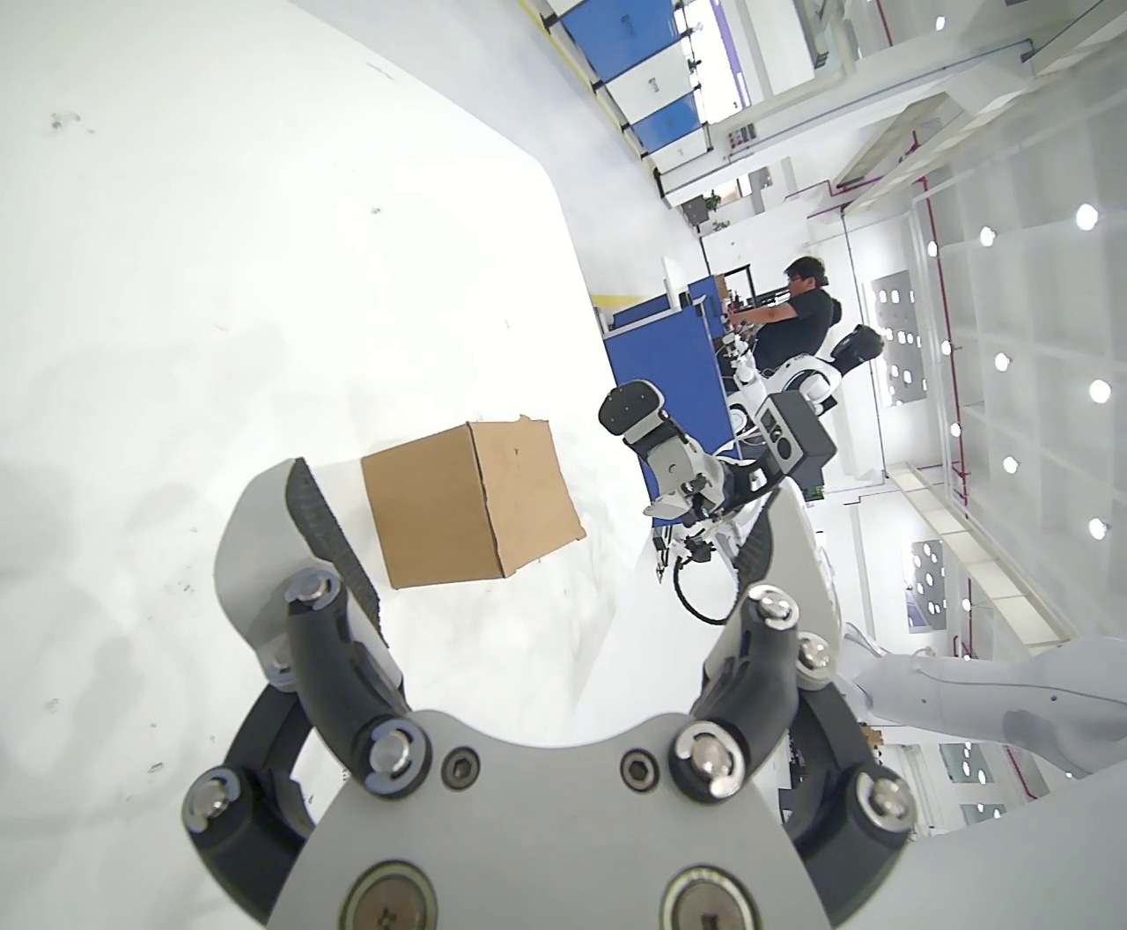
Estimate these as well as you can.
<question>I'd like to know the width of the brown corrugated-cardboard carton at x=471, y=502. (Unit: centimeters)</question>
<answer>7.9 centimeters.</answer>
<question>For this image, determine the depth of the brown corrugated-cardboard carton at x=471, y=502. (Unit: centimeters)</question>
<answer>21.3 centimeters.</answer>
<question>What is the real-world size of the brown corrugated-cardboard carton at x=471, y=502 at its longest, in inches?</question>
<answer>4.5 inches.</answer>
